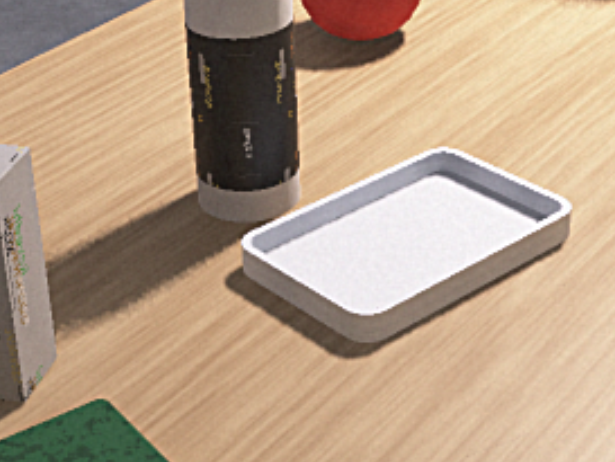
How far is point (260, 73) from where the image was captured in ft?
1.977

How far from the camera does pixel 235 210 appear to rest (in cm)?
63.4

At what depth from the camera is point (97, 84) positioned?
763 millimetres

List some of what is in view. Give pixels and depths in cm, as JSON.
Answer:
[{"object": "bottle", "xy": [242, 55], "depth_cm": 59.7}]

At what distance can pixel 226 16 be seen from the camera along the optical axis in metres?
0.589

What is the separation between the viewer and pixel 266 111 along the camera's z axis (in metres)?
0.612

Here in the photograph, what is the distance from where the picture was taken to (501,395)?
0.527m

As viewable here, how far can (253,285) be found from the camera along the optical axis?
0.593 metres

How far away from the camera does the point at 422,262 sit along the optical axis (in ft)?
1.962
